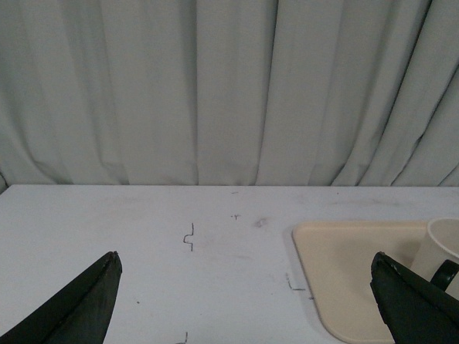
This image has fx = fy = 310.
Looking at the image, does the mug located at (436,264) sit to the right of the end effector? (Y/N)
Y.

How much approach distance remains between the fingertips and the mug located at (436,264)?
7.6in in the pointing direction.

